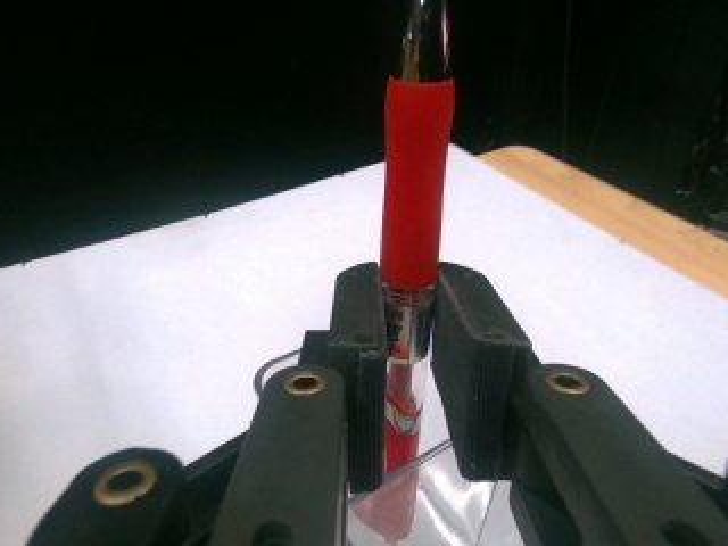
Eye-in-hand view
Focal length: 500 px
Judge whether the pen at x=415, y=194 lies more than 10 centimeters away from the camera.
no
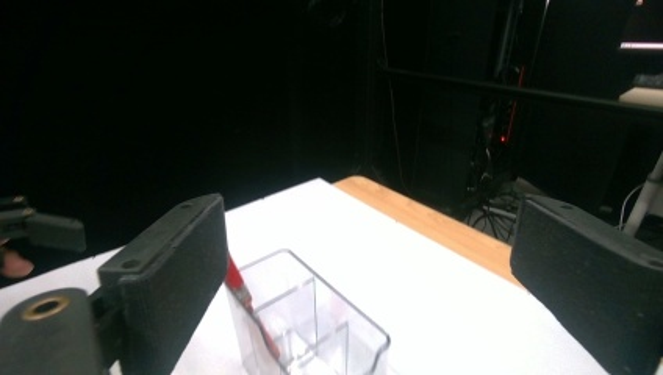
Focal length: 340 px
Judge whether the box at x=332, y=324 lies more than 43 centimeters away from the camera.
no
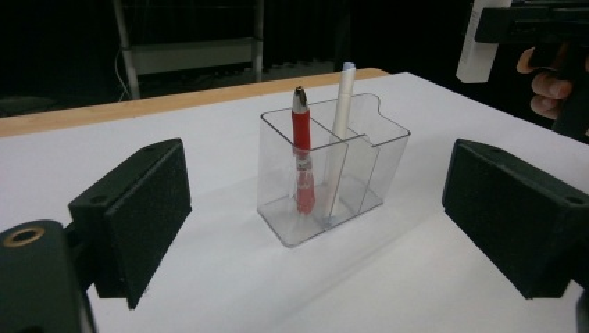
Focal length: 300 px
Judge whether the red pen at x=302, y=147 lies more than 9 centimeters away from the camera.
yes
